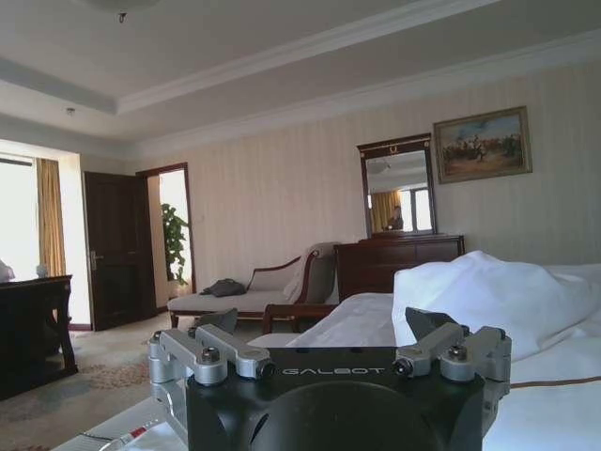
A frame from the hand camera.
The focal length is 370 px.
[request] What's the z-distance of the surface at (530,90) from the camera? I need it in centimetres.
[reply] 325.1 centimetres
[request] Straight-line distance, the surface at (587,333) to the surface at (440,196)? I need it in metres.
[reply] 3.329 metres
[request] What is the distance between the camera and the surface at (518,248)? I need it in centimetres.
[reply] 330.3 centimetres
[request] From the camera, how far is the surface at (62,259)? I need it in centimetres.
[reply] 463.2 centimetres
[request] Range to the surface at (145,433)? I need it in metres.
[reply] 0.696 metres
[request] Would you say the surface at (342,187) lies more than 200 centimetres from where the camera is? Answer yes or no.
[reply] yes
